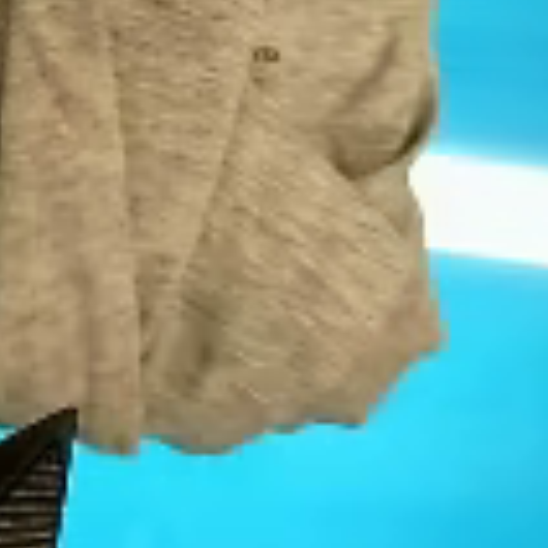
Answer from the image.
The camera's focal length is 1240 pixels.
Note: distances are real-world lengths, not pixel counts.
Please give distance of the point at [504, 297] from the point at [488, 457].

4.7 centimetres

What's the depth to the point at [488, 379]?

36.2 centimetres

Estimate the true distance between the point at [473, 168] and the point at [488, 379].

6.3 centimetres

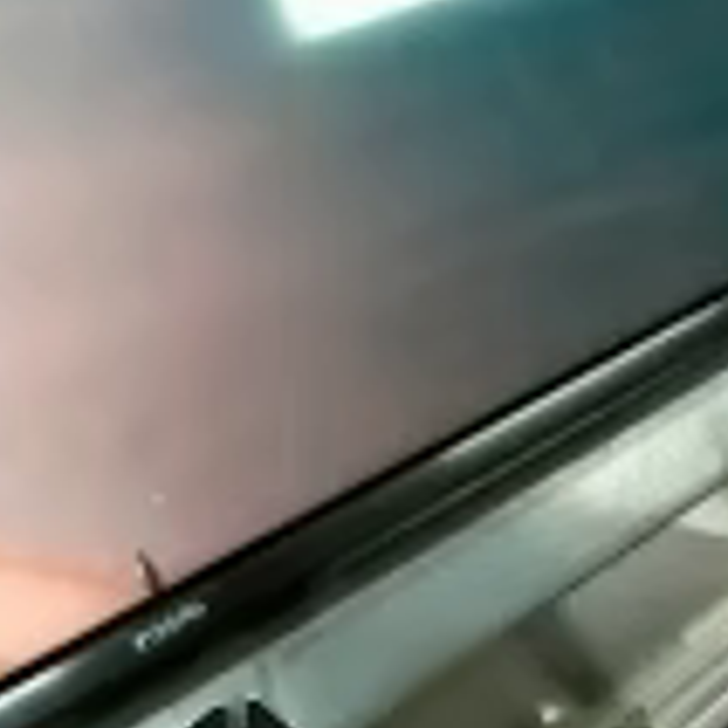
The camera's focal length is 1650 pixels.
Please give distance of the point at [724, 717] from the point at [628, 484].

9.2 centimetres

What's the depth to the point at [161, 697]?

46.9 centimetres

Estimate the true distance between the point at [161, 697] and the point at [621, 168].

31.3 centimetres

